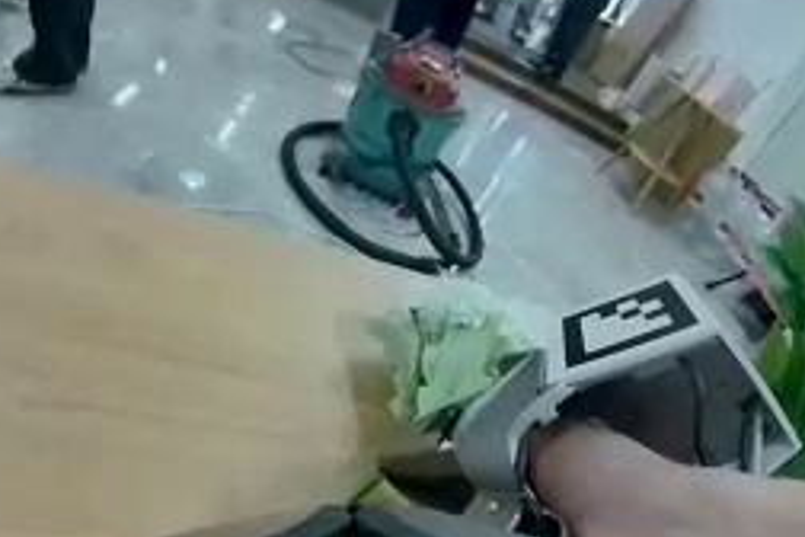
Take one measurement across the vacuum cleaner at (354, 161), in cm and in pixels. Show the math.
Real span ≈ 46.9 cm
Endpoints: (286, 171), (441, 149)
Span in the image = √((441 - 286)² + (171 - 149)²) = 157 px
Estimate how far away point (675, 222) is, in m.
2.730
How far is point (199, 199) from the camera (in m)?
1.165
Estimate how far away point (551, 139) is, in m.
2.795
